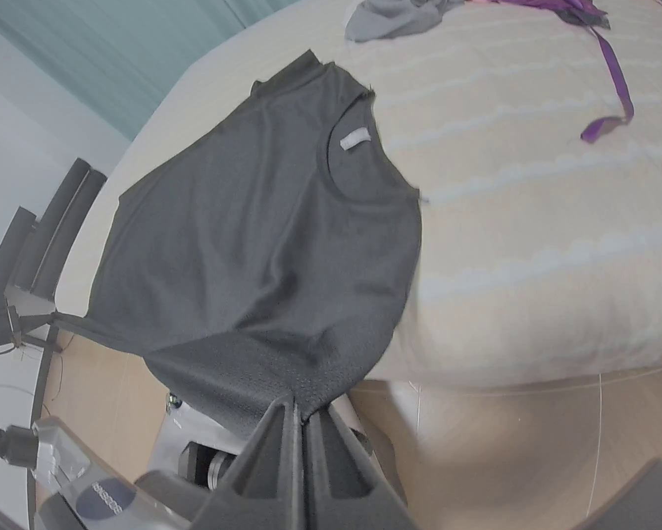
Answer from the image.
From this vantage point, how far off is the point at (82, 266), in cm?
Close to 49.8 centimeters.
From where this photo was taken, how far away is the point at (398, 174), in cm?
I'd say 22.7 centimeters.
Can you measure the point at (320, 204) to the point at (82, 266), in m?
0.706 meters
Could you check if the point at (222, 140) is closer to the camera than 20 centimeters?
no
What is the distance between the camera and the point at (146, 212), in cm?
Maybe 41.1 centimeters.
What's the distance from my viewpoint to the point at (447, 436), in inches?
Roughly 17.5 inches.
